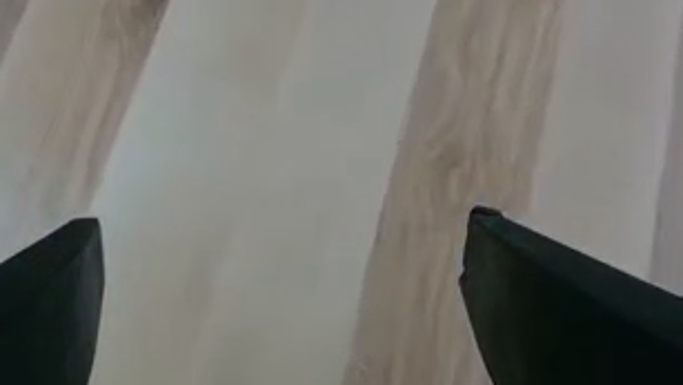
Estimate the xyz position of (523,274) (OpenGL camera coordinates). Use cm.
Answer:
(2.1, -1.0, -9.3)

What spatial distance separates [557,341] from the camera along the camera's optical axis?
88mm

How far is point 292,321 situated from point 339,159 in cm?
5.4

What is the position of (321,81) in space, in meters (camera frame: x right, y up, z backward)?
(-0.007, 0.037, -0.242)

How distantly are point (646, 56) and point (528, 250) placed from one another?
0.684 ft

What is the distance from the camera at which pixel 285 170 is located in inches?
9.16

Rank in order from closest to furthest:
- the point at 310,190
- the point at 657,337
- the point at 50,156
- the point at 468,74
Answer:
the point at 657,337
the point at 50,156
the point at 310,190
the point at 468,74

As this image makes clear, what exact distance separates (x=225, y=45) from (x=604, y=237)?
5.51 inches

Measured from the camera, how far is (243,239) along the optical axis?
22.5 cm

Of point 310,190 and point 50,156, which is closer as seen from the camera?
point 50,156

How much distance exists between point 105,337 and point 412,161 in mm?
112

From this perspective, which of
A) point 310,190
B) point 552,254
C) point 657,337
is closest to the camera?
point 657,337

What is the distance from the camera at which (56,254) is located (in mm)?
87

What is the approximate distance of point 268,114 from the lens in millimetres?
235

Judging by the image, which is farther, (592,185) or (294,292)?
(592,185)

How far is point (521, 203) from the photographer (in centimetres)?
25.3

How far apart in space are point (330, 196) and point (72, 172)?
0.269 ft

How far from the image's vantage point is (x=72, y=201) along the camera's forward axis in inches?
8.35

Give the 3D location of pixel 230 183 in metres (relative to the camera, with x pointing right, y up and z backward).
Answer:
(-0.036, 0.003, -0.227)

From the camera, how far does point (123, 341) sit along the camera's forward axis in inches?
8.24

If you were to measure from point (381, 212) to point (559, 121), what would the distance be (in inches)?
2.87

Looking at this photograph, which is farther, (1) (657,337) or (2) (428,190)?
(2) (428,190)

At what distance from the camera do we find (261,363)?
0.720 ft
